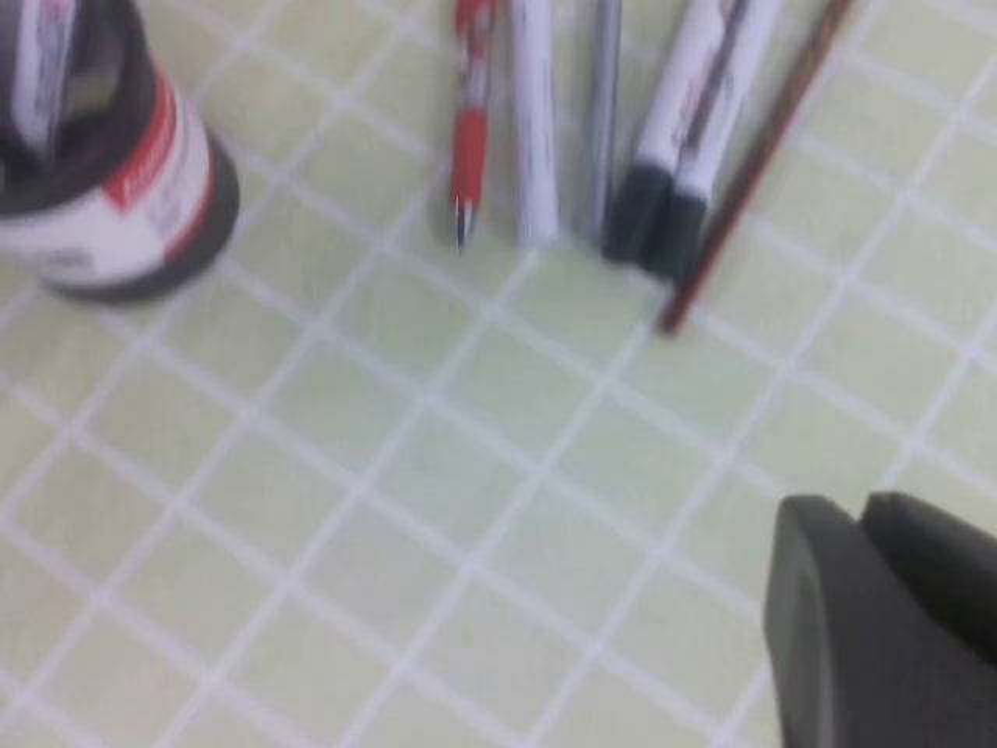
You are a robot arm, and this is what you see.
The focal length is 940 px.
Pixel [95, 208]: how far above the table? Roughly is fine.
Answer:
approx. 0.07 m
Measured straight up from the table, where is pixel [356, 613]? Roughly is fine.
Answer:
approx. 0.00 m
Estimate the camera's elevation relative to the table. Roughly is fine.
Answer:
approx. 0.32 m
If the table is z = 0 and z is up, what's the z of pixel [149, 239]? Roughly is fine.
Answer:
approx. 0.05 m
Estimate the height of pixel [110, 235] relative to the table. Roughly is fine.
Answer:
approx. 0.06 m
